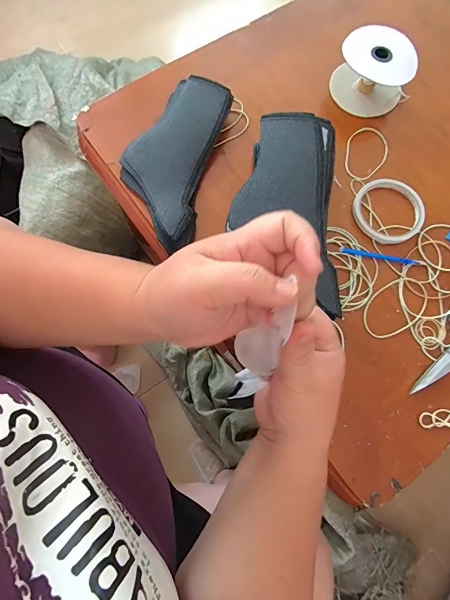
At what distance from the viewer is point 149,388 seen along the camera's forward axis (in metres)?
0.779

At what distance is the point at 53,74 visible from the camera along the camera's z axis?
764 mm

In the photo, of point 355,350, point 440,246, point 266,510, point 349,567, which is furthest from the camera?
point 349,567

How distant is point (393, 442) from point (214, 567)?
0.225m

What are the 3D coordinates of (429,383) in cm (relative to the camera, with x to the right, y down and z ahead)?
(22.7, 9.2, 37.5)

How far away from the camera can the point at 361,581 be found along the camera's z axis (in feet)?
2.025

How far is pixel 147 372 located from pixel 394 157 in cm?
64.0

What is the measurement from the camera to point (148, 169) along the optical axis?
427 millimetres

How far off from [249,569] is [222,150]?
464mm

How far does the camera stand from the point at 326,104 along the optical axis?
0.490 m

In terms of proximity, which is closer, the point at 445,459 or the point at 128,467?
the point at 128,467

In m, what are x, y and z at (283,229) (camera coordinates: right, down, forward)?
(0.035, -0.042, 0.201)

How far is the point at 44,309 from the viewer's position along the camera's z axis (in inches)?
9.53

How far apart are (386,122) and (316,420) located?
0.446 m

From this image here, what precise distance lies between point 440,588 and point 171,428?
0.598 meters

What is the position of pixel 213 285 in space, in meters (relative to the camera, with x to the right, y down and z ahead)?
(-0.006, -0.008, 0.187)

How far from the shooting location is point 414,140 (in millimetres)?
474

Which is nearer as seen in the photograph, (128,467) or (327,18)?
(128,467)

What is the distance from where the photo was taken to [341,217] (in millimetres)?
438

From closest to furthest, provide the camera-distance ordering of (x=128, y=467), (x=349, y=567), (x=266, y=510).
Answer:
(x=266, y=510) → (x=128, y=467) → (x=349, y=567)

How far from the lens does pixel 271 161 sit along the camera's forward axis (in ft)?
1.236

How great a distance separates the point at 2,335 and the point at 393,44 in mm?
575
